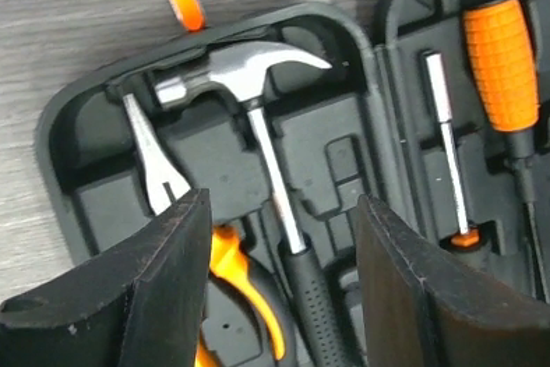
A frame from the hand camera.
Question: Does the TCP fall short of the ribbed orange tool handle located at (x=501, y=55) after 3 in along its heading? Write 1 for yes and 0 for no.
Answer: 1

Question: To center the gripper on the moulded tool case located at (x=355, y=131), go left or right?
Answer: Compared with the jaws, the moulded tool case located at (x=355, y=131) is off to the right.

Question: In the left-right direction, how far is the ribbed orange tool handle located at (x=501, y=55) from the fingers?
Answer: I need to move sideways to line up with the ribbed orange tool handle located at (x=501, y=55), and the move is 3.9 in right.

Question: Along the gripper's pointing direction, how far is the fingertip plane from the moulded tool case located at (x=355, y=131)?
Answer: The forward offset of the moulded tool case located at (x=355, y=131) from the gripper's fingertips along the gripper's axis is 3.1 in.

